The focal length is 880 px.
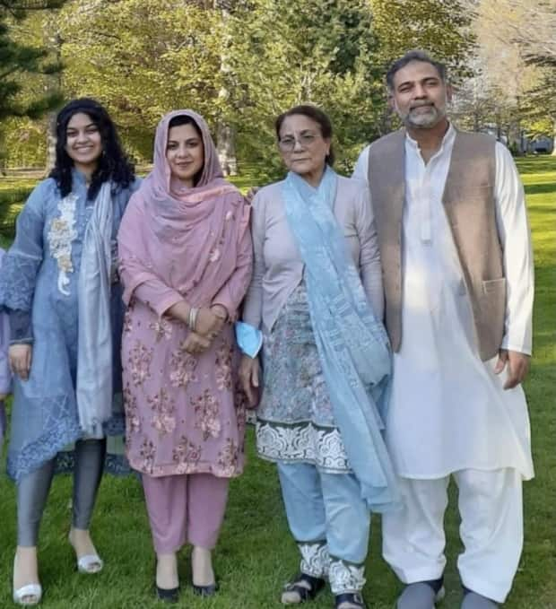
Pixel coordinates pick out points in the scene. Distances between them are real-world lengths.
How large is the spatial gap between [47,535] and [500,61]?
90.8 feet

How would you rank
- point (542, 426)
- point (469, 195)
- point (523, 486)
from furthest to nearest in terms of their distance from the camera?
point (542, 426) → point (523, 486) → point (469, 195)

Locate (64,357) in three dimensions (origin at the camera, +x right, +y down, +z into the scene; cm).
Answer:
(-78, 19, 323)

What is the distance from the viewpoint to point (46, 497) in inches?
133

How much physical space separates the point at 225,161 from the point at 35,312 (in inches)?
1007

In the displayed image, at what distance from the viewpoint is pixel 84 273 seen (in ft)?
10.4

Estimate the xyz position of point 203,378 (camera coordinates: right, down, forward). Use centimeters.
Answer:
(-27, 27, 319)

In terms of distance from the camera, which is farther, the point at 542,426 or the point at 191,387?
the point at 542,426

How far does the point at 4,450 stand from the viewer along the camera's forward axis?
5062 millimetres

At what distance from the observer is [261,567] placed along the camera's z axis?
3639 mm

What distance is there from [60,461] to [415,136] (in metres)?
1.89

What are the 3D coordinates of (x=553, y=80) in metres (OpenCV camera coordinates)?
(9.39, -7.64, 30.03)

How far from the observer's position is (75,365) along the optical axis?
10.7 feet

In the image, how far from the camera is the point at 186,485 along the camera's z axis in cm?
334

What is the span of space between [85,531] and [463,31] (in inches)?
1004

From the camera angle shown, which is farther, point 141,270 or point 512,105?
point 512,105

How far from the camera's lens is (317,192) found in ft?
10.2

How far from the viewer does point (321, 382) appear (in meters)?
3.12

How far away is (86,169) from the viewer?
3.28 meters

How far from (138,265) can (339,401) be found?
84 centimetres

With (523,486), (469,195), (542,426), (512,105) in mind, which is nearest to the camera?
(469,195)

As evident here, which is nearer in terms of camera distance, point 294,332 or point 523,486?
point 294,332

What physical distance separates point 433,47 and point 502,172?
23647 millimetres
